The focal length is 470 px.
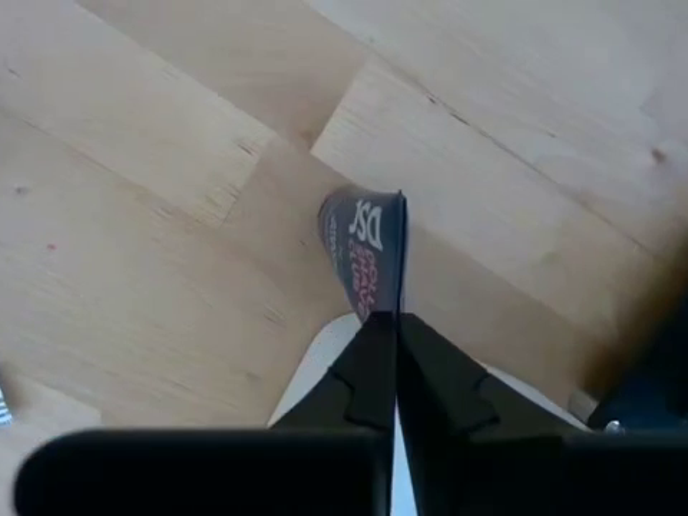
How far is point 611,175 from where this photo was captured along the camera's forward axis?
202 mm

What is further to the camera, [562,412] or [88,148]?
[562,412]

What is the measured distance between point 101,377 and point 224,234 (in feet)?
0.27

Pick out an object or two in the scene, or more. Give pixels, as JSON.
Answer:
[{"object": "dark tube", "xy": [364, 257]}]

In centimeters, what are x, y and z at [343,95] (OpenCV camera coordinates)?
(0.0, -6.5, 18.4)

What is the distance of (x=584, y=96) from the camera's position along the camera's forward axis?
19.4cm

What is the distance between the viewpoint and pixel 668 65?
19.4 cm

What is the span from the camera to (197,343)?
200 millimetres

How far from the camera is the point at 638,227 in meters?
0.21

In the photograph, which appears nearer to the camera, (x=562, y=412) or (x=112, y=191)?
(x=112, y=191)

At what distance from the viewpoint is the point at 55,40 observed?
17.1cm

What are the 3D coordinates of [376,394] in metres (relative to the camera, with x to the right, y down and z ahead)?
(0.005, 0.020, 0.067)

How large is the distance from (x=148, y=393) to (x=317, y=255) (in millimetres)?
95

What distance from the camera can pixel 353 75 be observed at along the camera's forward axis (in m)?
0.18

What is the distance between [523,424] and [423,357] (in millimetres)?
24

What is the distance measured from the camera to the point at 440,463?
7.0 centimetres

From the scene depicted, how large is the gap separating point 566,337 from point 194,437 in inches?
8.56

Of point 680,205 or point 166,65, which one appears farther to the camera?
point 680,205
